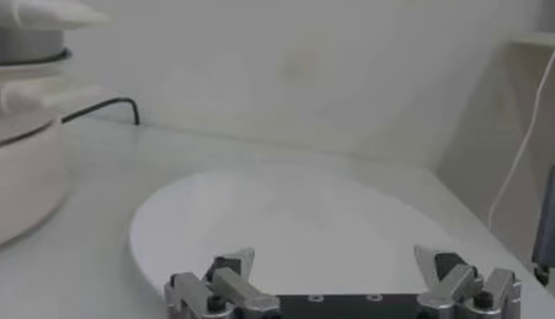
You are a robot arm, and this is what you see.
what depth is the white plate seen at x=291, y=213 at
Answer in cm. about 47.3 cm
In this picture, how far from the camera is the spot at x=314, y=307? Answer in cm. about 16.0 cm
From where this photo was taken, how far away is the spot at x=341, y=185? Answer in cm. about 53.3 cm
Looking at this photo, is the spot at x=22, y=260 or the spot at x=112, y=144 farther from where the picture was taken? the spot at x=112, y=144
Pick the farther one: the spot at x=91, y=250 or the spot at x=403, y=129. the spot at x=403, y=129
What depth would a depth sensor at the camera report for the spot at x=432, y=228? Answer in cm. about 43.2 cm
